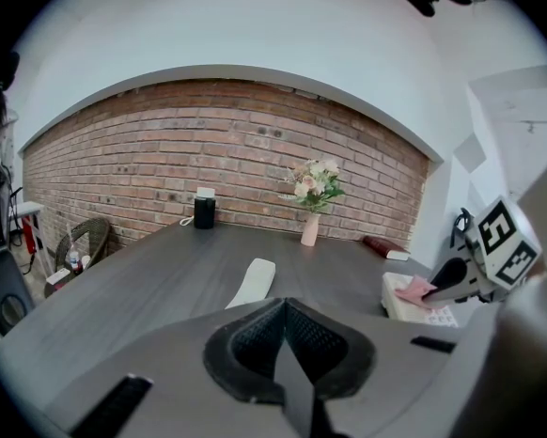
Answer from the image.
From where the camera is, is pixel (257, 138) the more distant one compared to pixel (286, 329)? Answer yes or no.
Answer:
Yes.
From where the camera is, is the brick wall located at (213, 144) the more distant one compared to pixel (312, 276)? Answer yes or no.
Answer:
Yes.
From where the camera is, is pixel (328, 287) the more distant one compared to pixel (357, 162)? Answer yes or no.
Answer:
No.
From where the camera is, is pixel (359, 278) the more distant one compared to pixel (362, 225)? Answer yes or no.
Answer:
No.
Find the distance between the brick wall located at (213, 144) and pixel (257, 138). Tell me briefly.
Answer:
About 8in apart.
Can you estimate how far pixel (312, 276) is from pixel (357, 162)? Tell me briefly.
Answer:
Somewhere around 25in.
